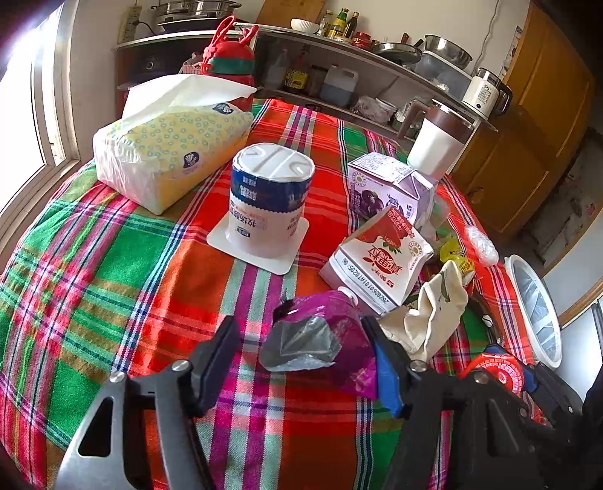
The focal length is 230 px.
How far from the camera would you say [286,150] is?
0.445ft

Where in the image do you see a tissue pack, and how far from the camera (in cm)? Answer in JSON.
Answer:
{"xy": [169, 151], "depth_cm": 13.4}

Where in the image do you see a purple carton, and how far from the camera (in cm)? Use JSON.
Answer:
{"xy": [384, 184], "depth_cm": 16.2}

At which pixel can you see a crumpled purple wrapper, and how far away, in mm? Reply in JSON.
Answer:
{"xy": [339, 331], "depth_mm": 90}

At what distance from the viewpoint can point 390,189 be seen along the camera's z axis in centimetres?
16.1

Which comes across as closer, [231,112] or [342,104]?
[231,112]

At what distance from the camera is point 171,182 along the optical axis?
142 mm

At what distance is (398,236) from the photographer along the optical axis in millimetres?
153

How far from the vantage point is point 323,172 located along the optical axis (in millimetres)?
245

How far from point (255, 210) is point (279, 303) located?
0.186 ft

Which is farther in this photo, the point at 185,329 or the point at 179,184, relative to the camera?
the point at 179,184

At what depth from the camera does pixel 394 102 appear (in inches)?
40.19

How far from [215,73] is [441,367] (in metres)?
0.36

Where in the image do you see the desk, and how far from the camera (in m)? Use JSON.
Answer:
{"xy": [113, 264], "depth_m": 0.119}

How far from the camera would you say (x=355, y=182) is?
7.35 inches

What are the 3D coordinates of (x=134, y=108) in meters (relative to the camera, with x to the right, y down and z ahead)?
(-0.132, -0.121, 0.121)

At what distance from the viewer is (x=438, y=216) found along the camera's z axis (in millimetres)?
205

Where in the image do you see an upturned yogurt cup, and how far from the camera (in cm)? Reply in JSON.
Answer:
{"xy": [267, 199], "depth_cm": 12.0}

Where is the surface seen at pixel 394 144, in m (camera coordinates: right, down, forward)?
(0.191, -0.228, 0.392)

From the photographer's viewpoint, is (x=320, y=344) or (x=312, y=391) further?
(x=312, y=391)

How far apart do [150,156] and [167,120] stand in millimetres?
48

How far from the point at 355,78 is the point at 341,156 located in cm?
97.2
